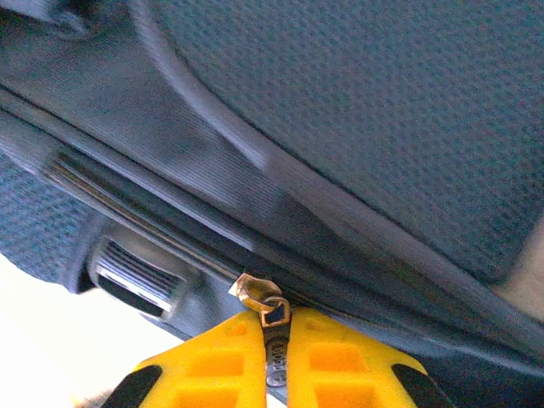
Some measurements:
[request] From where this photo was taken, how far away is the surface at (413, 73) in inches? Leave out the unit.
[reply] 3.0
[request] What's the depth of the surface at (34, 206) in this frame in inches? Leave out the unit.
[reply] 4.6
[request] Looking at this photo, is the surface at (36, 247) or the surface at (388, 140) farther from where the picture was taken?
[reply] surface at (36, 247)
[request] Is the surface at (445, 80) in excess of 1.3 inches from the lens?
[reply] yes
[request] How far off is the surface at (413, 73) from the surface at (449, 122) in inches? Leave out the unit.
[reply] 0.6
